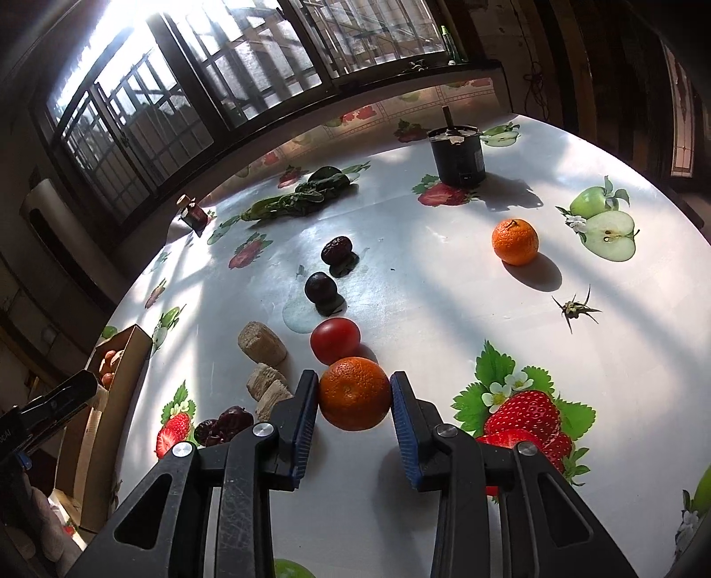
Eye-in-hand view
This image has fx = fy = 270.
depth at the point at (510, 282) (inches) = 6
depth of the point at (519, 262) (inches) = 6
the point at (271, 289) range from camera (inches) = 11
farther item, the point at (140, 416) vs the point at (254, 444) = point at (140, 416)
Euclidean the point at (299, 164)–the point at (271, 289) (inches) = 16
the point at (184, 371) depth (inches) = 9
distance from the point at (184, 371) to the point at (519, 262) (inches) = 12
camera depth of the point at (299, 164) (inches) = 21
